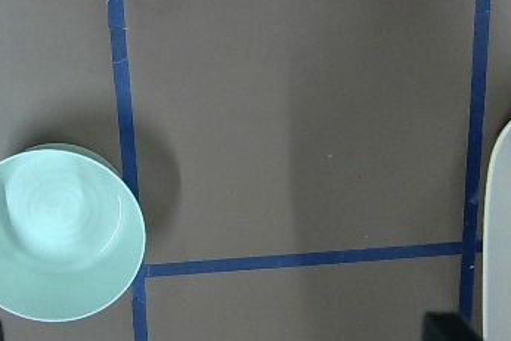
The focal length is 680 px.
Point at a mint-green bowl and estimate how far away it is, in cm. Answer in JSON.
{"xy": [52, 225], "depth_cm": 47.6}
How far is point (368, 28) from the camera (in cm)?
44.6
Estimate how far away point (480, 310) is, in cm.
50.3
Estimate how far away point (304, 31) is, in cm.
44.6
